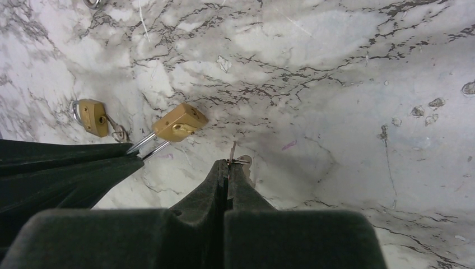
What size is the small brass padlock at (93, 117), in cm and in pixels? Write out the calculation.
True size ≈ 3.7 cm
Endpoints: (93, 100), (93, 134)
Size in the image = 134 - 100 = 34 px
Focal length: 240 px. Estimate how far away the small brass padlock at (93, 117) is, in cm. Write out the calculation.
Distance = focal length × true size / size in the image = 240 × 3.7 / 34 = 26.1 cm
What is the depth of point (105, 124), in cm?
25.6
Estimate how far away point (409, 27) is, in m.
0.10
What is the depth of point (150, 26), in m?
0.18
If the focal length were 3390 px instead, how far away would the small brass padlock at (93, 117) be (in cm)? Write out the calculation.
Distance = focal length × true size / size in the image = 3390 × 3.7 / 34 = 368.9 cm
